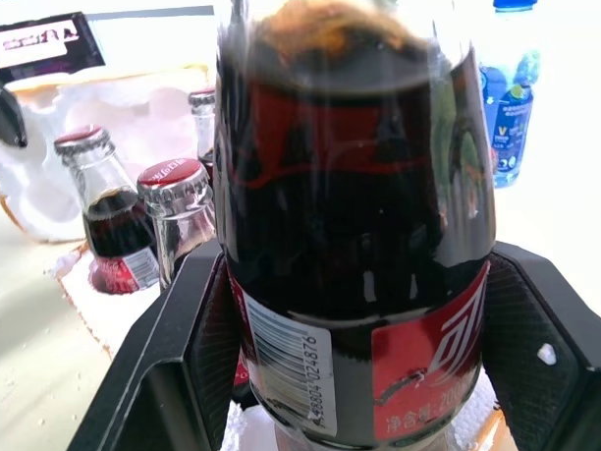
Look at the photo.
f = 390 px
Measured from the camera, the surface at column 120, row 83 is 14 inches away.
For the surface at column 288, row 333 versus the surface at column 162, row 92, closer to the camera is the surface at column 288, row 333.
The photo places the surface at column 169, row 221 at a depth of 6 inches.
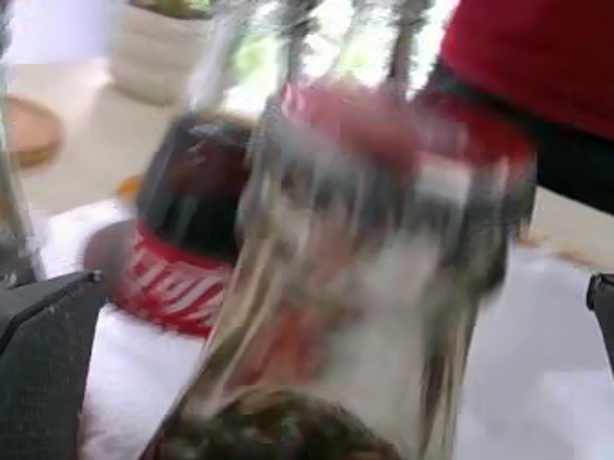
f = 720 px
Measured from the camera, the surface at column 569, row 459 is 7 inches away.
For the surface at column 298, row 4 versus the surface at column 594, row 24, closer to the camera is the surface at column 298, row 4.
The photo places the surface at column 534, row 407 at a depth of 8 inches.
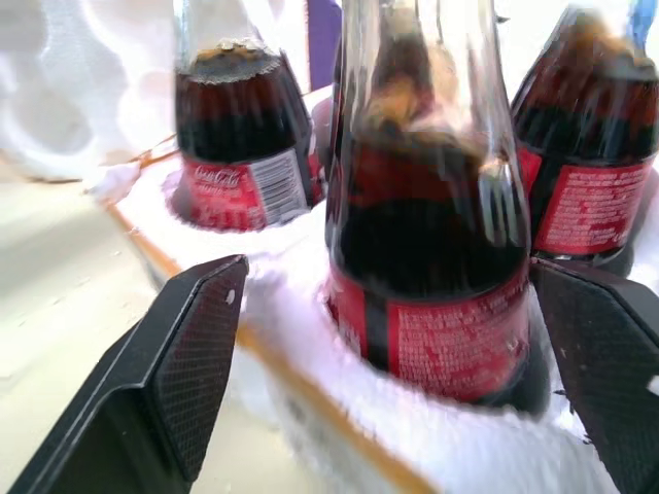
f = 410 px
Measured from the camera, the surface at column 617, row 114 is 5 inches away.
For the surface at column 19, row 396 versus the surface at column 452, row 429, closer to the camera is the surface at column 452, row 429.
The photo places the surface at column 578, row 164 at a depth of 5 inches.
